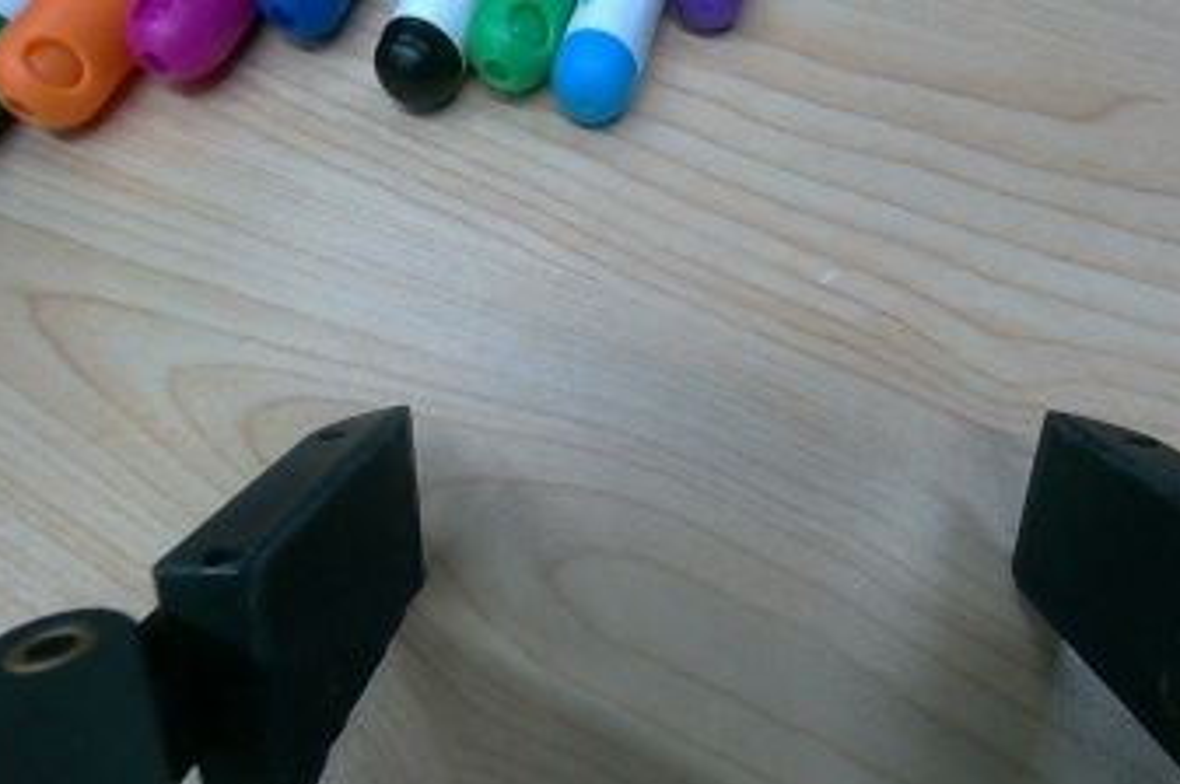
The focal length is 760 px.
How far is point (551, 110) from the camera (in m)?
0.143
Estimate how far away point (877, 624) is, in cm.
9.9
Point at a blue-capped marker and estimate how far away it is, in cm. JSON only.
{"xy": [586, 99], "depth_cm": 13.3}
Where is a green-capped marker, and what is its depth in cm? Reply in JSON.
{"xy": [516, 43], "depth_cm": 13.3}
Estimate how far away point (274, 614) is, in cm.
6.1
